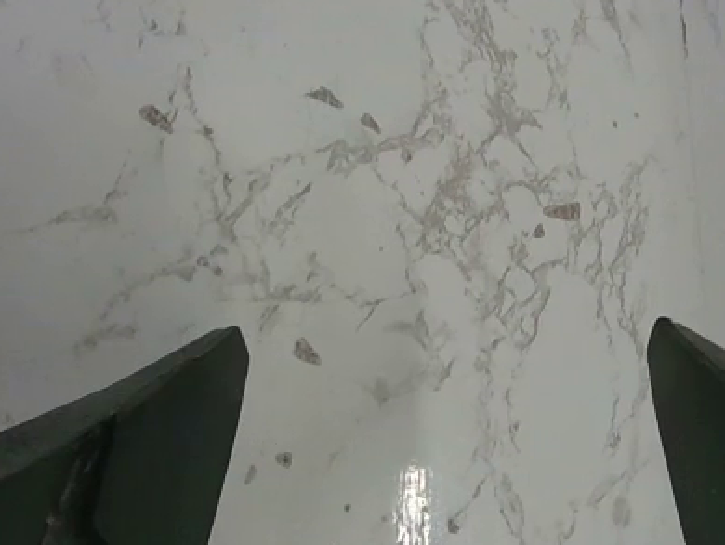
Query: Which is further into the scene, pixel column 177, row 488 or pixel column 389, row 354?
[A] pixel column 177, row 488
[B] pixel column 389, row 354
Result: B
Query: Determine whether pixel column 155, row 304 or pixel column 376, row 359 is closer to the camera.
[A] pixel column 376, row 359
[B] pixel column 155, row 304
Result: B
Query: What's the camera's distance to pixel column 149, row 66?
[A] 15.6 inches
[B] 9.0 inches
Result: B
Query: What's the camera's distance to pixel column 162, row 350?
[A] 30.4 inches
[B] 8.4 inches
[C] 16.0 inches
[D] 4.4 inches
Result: B
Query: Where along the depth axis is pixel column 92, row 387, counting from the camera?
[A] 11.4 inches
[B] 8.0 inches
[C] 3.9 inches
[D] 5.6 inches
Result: B
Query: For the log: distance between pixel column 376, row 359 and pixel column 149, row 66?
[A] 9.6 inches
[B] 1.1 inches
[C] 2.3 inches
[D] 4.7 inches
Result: D
